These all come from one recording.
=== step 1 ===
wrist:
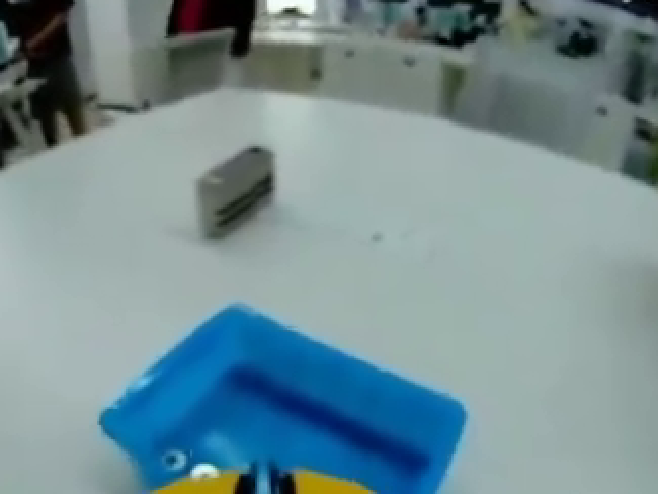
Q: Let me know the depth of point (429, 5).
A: Around 4.65 metres
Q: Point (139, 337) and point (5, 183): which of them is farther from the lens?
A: Point (5, 183)
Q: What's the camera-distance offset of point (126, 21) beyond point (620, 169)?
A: Around 1.32 metres
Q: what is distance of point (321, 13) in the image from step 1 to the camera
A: Around 5.51 metres
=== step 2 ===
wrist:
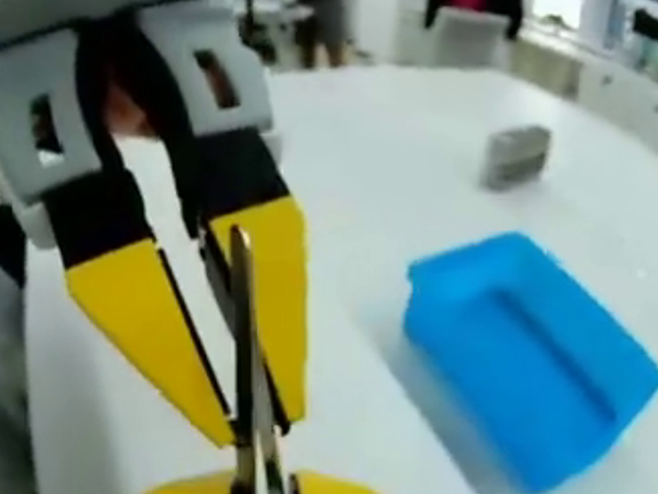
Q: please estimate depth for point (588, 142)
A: Around 0.72 metres
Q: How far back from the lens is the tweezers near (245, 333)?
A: Around 0.08 metres
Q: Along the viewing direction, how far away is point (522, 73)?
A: Around 3.50 metres
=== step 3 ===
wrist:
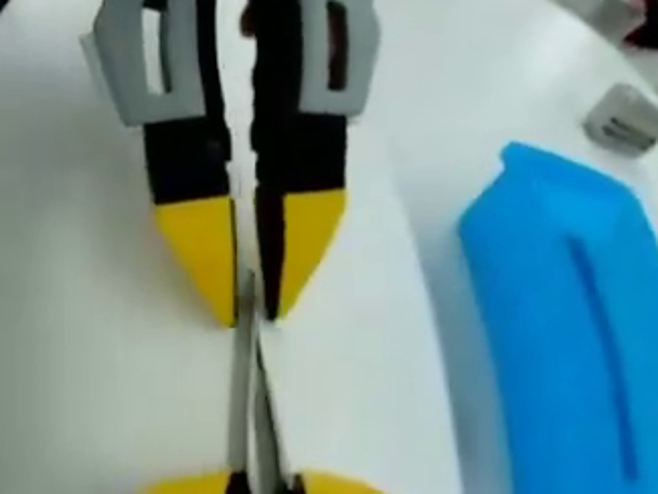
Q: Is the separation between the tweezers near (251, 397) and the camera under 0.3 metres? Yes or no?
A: Yes
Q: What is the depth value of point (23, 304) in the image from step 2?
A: Around 0.29 metres
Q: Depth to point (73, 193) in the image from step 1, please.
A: Around 0.54 metres
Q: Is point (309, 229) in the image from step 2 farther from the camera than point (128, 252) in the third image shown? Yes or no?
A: Yes
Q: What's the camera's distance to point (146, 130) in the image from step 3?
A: Around 0.10 metres
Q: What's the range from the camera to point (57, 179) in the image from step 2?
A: Around 0.09 metres
